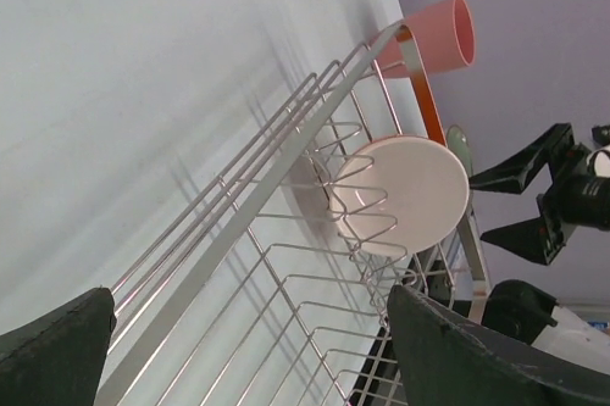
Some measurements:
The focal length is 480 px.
Swinging the camera to the left, is the pink tumbler lost from view earlier or later than the middle of the current shot?
1) earlier 2) later
1) earlier
Should a centred tool travel away from or towards the left side of the frame to grab the round white plate at x=403, y=188?
1) away from 2) towards
1) away from
